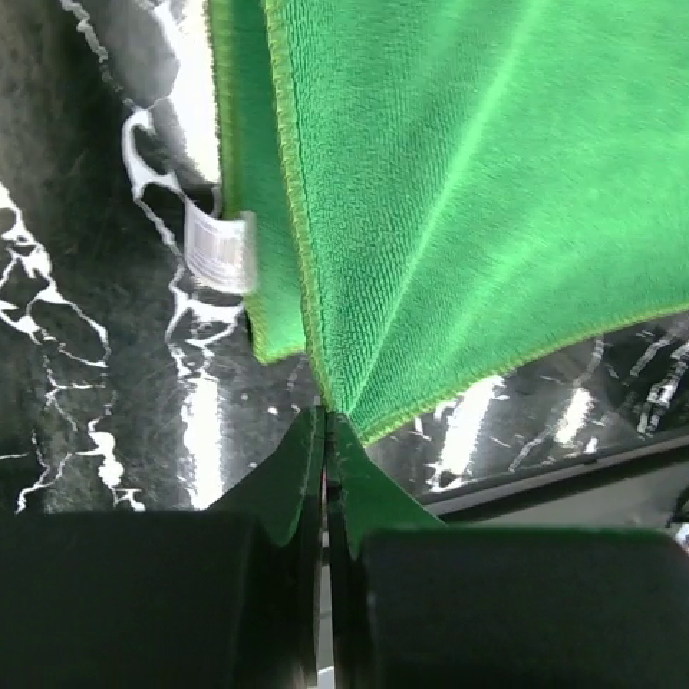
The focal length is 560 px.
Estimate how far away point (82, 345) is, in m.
0.18
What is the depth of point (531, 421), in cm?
30.4
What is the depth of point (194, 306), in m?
0.18
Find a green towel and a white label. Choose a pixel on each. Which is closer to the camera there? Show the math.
Green towel: at (485, 185), depth ≈ 18.8 cm
White label: at (218, 244), depth ≈ 16.2 cm
Comparison: 16.2 < 18.8
Closer to the camera: white label
